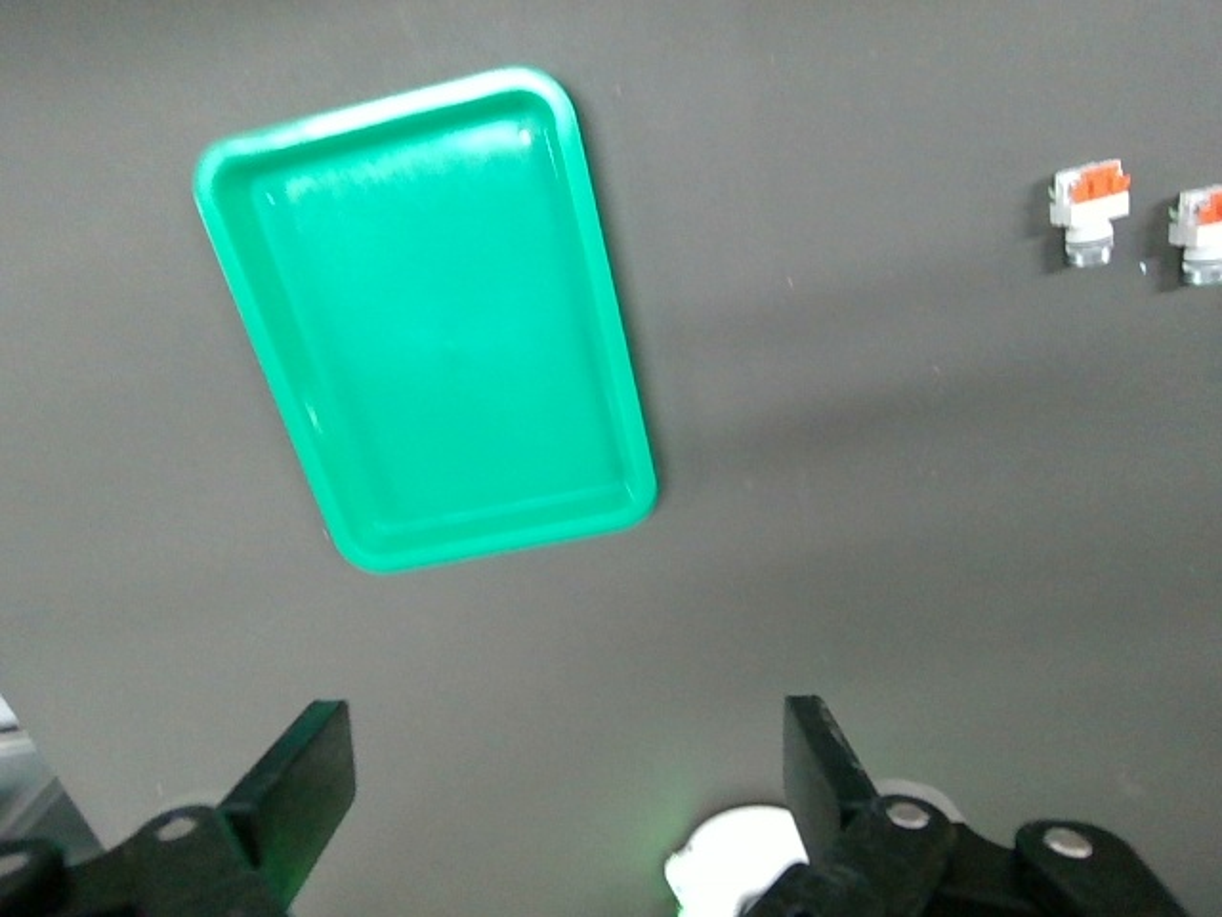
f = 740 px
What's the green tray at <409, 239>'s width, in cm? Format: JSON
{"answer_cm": 26.0}

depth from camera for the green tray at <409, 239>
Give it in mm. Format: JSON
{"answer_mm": 529}

